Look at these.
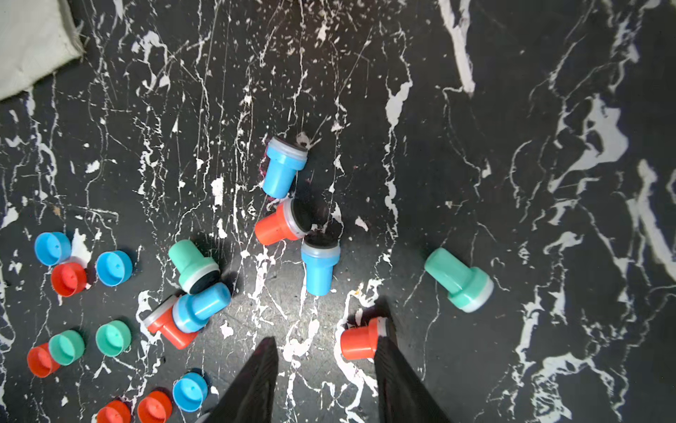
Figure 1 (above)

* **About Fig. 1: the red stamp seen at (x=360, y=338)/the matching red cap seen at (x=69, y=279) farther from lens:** matching red cap
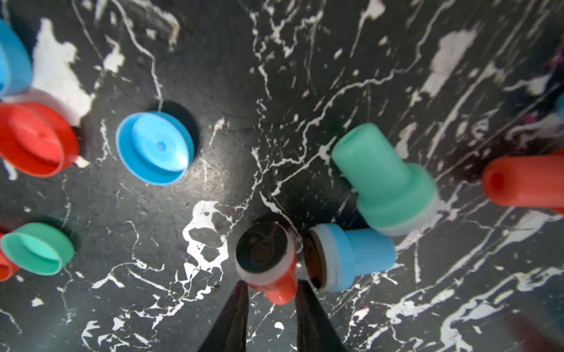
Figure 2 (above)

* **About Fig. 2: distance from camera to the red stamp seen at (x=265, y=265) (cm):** 7.8
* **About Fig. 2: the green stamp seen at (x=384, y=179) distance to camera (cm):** 6.7
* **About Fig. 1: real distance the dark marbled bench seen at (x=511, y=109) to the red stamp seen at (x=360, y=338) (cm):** 17.0
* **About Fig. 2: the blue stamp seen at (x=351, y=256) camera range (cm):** 7.9
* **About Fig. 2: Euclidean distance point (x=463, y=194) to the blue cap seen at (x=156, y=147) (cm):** 13.6
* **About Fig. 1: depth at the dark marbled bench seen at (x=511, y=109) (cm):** 15.1
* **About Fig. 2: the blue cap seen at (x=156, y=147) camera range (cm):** 7.8
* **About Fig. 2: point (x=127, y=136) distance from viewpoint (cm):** 7.5
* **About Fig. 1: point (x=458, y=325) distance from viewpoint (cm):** 16.5
